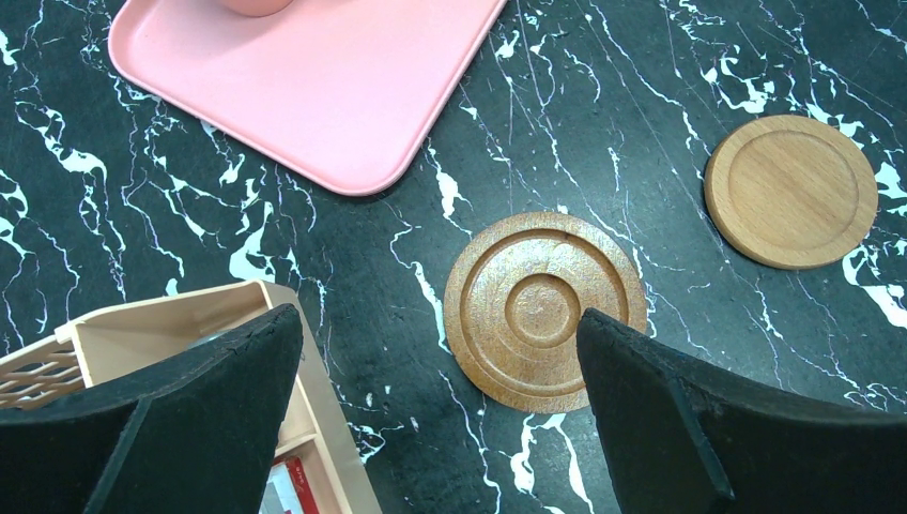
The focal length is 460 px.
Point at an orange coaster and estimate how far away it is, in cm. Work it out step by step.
Pixel: (792, 190)
Opposite edges: (705, 192), (877, 192)
Apparent span = 877 - 705 = 172 px
Physical span ≈ 9.2 cm
Depth = focal length · physical span / apparent span = 460 · 9.2 / 172 = 24.6 cm
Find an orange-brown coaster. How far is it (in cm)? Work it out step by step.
Pixel: (542, 268)
Opposite edges: (479, 388), (599, 230)
Apparent span = √((599 - 479)² + (388 - 230)²) = 198 px
Physical span ≈ 10.8 cm
Depth = focal length · physical span / apparent span = 460 · 10.8 / 198 = 25.1 cm
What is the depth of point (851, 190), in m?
0.253
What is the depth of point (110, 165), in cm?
29.4
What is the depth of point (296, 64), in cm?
29.5
